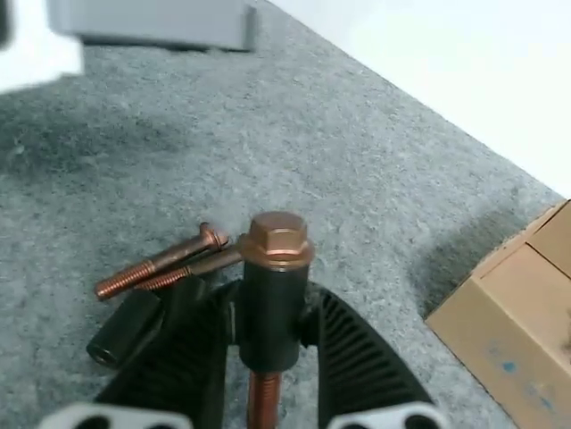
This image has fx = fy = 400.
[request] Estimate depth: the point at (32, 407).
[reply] Close to 160 millimeters.
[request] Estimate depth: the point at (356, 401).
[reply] Close to 81 millimeters.
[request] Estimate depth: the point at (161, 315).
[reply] Close to 198 millimeters.
